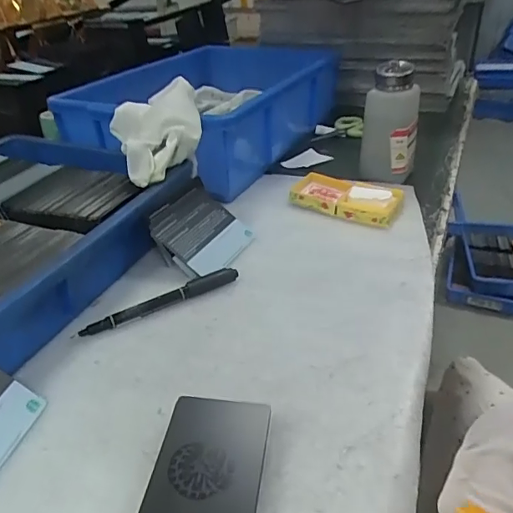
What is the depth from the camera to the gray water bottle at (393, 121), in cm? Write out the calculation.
Opposite edges: (396, 59), (385, 182)
Actual size parallel to the image plane ≈ 13.8 cm
Size in the image = √((396 - 385)² + (182 - 59)²) = 123 px
Focal length ≈ 480 px
Distance = focal length · actual size / size in the image = 480 · 13.8 / 123 = 53.9 cm
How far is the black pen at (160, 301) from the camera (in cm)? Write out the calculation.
Opposite edges: (78, 332), (237, 271)
Actual size parallel to the image plane ≈ 13.4 cm
Size in the image = √((237 - 78)² + (332 - 271)²) = 170 px
Distance = focal length · actual size / size in the image = 480 · 13.4 / 170 = 37.8 cm
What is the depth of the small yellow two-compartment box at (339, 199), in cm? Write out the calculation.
Opposite edges: (291, 188), (400, 209)
Actual size parallel to the image plane ≈ 11.9 cm
Size in the image = √((400 - 291)² + (209 - 188)²) = 111 px
Distance = focal length · actual size / size in the image = 480 · 11.9 / 111 = 51.5 cm
